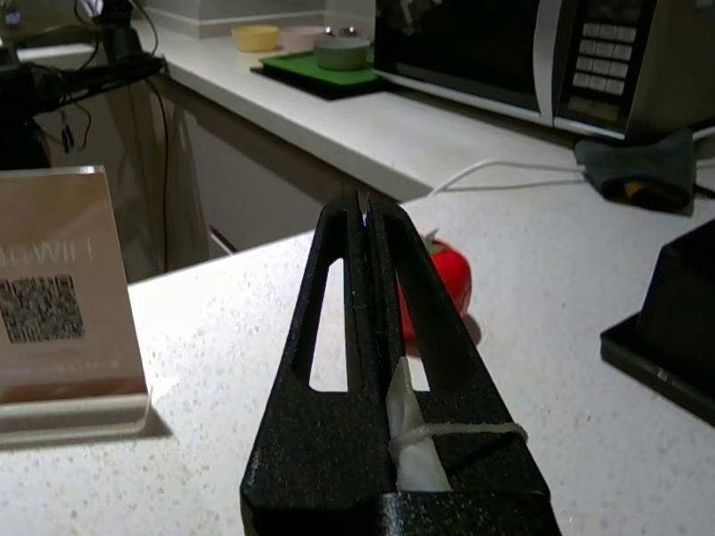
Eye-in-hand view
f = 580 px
Can you tell whether the QR-code sign is broader than 2 cm? Yes or no?
Answer: yes
Guess how far the QR-code sign is from the lens. In cm, please.
Answer: 31.5 cm
